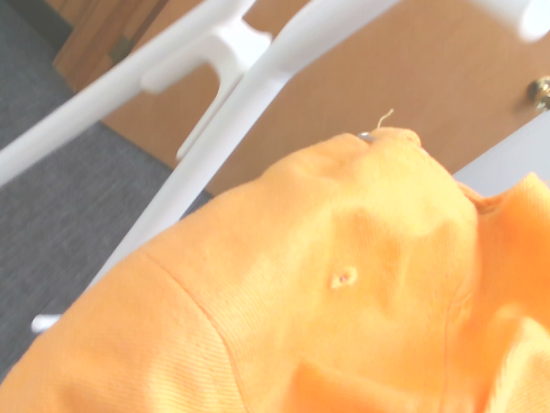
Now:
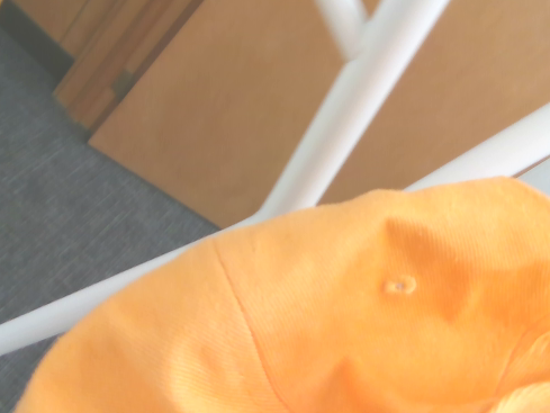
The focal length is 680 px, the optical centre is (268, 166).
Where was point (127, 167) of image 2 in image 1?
[125, 137]
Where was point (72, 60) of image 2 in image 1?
[71, 28]
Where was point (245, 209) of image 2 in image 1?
[242, 179]
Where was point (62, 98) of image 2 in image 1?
[61, 69]
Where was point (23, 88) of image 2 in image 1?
[22, 58]
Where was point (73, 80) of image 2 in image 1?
[72, 50]
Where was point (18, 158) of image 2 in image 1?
[18, 124]
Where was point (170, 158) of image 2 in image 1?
[167, 127]
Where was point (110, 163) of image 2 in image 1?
[108, 133]
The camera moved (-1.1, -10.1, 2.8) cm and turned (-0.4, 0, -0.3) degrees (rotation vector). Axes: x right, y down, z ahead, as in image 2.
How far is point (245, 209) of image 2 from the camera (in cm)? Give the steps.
Same point in image 1: (242, 179)
Lens distortion: small
Without the rotation = (242, 179) rotated by (0.4, 0, 0.3) degrees = (242, 174)
Parallax in y = 174 - 209 = -35 px
Pixels from centre = 174 - 166 = 8 px
Depth = (focal length * move down - pixels from centre * move ahead) / parallax = (680 * (-10.1) - 8 * 2.8) / (-35) = (-6868 - 22.4) / (-35) = -6890.4 / (-35) = 196.9 cm
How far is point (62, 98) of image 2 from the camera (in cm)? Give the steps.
Same point in image 1: (61, 69)
Lens distortion: small
Without the rotation = (61, 69) rotated by (0.4, 0, 0.3) degrees = (61, 63)
Parallax in y = 63 - 98 = -35 px
Pixels from centre = 63 - 166 = -103 px
Depth = (focal length * move down - pixels from centre * move ahead) / parallax = (680 * (-10.1) - (-103) * 2.8) / (-35) = (-6868 - (-288.4)) / (-35) = -6579.6 / (-35) = 188.0 cm
